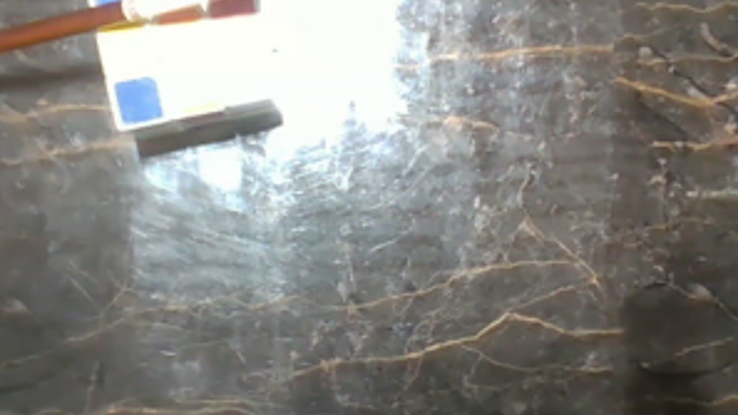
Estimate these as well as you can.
The surface at (503, 80) is at a depth of 42.7 centimetres.
The camera is separated from the surface at (65, 331) by 41.8 centimetres.
The camera sees the surface at (525, 234) at a depth of 42.8 centimetres.
The range from the camera to the surface at (229, 187) is 42.2 centimetres.
In camera coordinates, the surface at (53, 359) has a depth of 41.8 centimetres.
The distance from the camera to the surface at (383, 371) is 42.5 centimetres.
